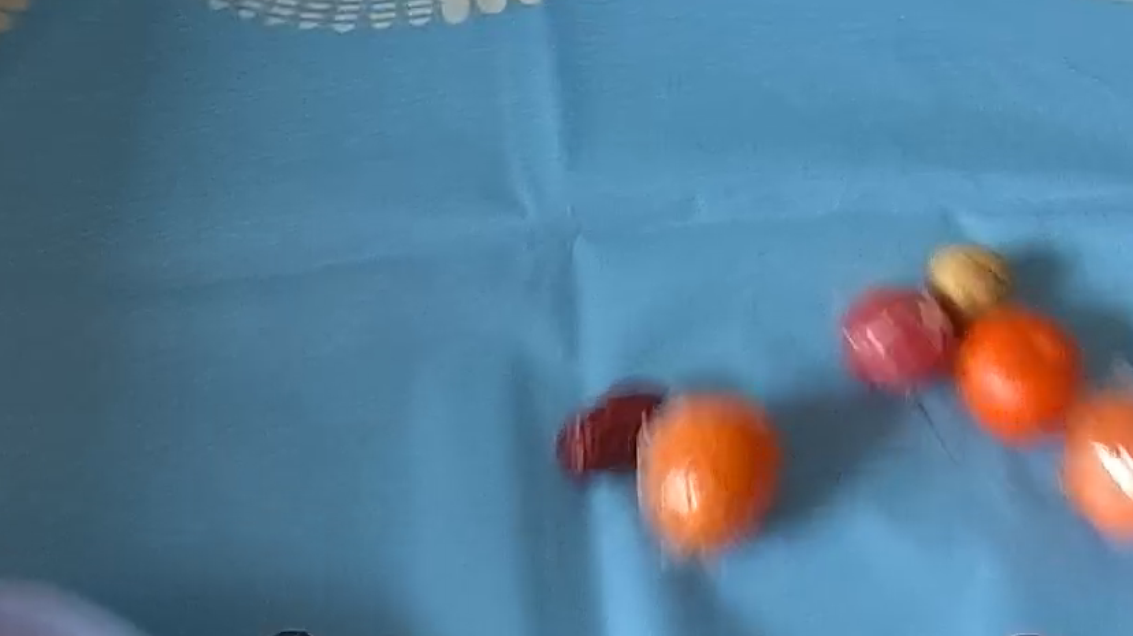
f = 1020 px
Compared to the orange fruit at (708, 462), is the tiny yellow fruit at (966, 278) more to the left or to the right in this photo?
right

For the orange fruit at (708, 462) to reach the tiny yellow fruit at (966, 278), which vertical direction in the image does it need to move?
up

With the gripper fingers opening to 1.9 inches, is the orange fruit at (708, 462) narrow enough to fit between them? Write 1 for yes and 0 for no.
1

